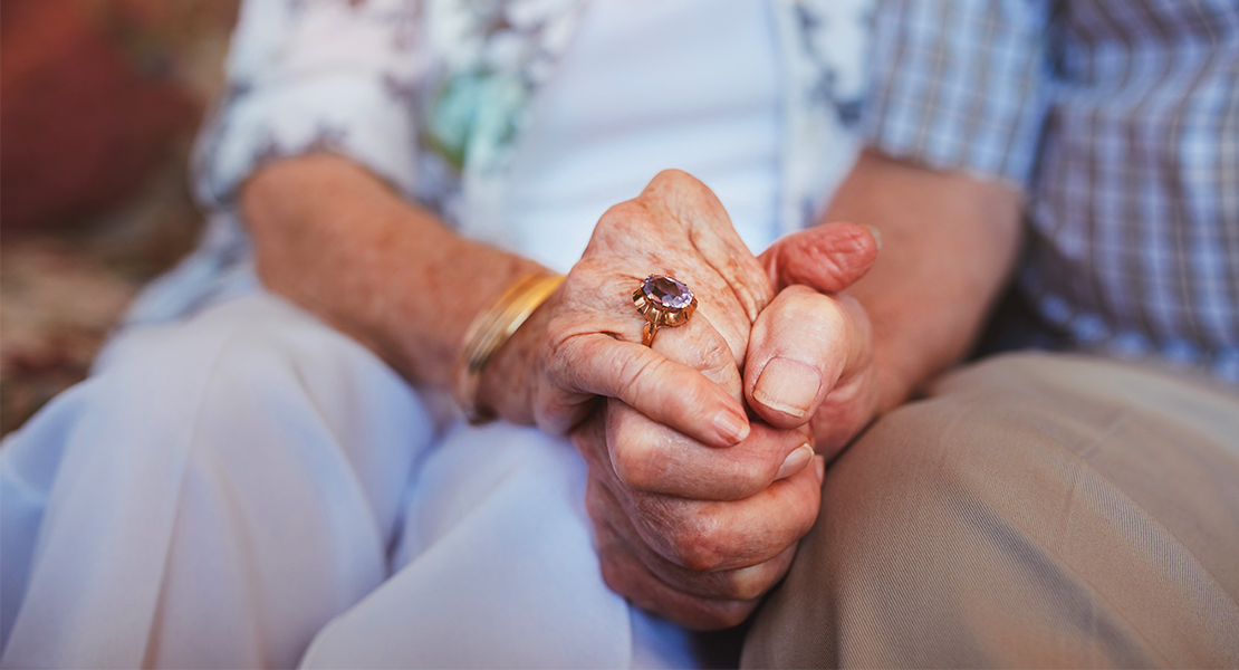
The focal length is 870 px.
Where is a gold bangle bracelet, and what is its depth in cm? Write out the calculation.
Pixel: (497, 337)
Opposite edges: (458, 404), (536, 273)
Size in pixels = sqrt((536 - 458)**2 + (404 - 273)**2) = 152 px
Physical size ~ 6.6 cm
Distance = focal length * physical size / size in pixels = 870 * 6.6 / 152 = 37.8 cm
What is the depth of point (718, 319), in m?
0.301
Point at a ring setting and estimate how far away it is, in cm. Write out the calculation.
Pixel: (663, 305)
Opposite edges: (641, 342), (680, 281)
Size in pixels = sqrt((680 - 641)**2 + (342 - 281)**2) = 72 px
Physical size ~ 2.4 cm
Distance = focal length * physical size / size in pixels = 870 * 2.4 / 72 = 29.0 cm
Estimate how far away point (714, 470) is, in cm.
27.2
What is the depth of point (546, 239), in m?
0.505
